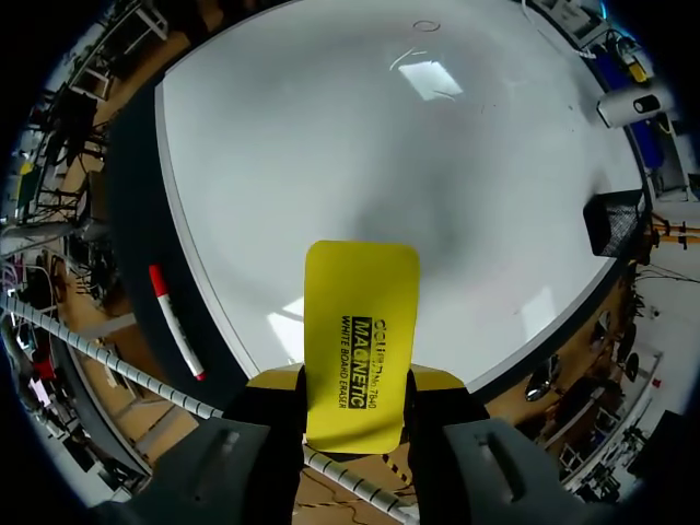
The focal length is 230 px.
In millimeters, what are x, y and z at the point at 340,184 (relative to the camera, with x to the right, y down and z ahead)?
(-13, -70, 185)

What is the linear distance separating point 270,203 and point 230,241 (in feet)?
0.170

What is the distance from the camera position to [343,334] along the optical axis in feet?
0.290

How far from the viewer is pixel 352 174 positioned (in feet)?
0.604

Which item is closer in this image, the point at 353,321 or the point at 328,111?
the point at 353,321

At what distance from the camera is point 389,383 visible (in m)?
0.087

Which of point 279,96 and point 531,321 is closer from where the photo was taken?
point 279,96

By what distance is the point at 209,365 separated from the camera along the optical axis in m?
0.207

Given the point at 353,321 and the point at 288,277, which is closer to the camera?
the point at 353,321

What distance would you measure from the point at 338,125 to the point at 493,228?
17.3cm

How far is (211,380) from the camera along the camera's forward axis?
0.209 meters

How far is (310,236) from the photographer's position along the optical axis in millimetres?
189

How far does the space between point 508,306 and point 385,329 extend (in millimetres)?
181

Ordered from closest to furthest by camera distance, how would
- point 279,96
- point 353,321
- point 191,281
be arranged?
point 353,321 < point 279,96 < point 191,281

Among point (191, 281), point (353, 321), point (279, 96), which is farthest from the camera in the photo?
point (191, 281)

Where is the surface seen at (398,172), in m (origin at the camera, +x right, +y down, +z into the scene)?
(0.037, -0.082, 0.184)

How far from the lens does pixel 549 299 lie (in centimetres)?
19.7

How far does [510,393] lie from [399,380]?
1.572m

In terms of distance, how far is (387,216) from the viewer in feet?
0.616

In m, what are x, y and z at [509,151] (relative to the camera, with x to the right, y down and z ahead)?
(0.161, -0.122, 0.181)

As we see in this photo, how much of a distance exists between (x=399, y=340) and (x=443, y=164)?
0.546 ft

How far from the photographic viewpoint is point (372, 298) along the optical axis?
89 mm

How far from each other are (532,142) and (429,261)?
0.652 feet
